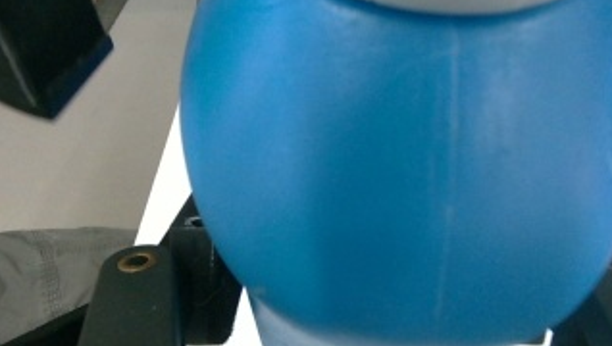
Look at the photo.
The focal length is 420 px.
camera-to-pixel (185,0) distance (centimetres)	146.1
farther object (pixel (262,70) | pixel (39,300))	pixel (39,300)
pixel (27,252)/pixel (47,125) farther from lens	pixel (47,125)
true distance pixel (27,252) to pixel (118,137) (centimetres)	81.2
